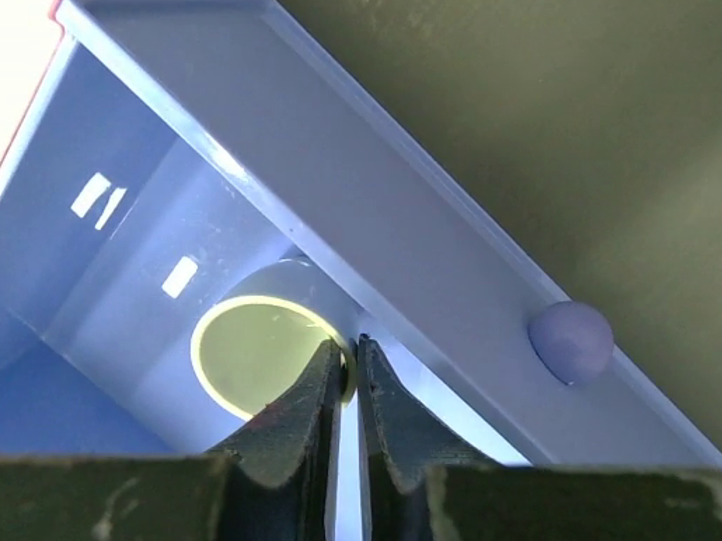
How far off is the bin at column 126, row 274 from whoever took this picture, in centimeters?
19.5 centimeters.

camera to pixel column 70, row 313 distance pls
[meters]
Pixel column 70, row 313 sits about 0.209 meters away.

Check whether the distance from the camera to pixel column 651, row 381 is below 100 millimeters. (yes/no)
No

